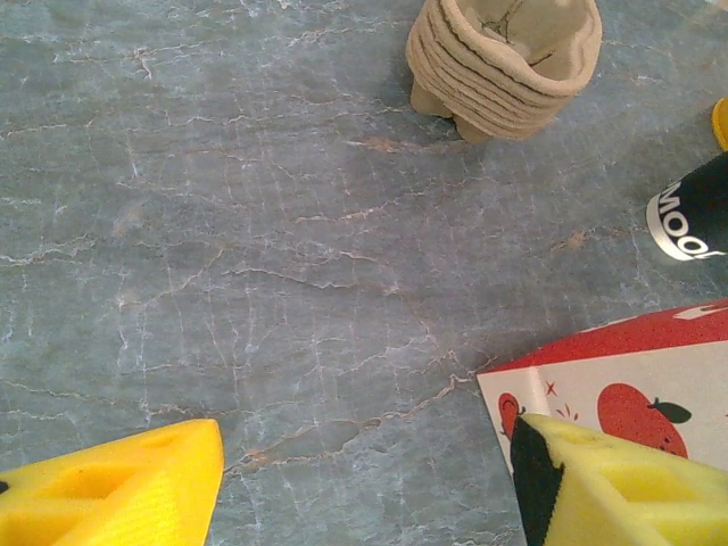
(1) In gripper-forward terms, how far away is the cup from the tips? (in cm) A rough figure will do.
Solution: 25 cm
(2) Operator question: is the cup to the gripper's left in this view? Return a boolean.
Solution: false
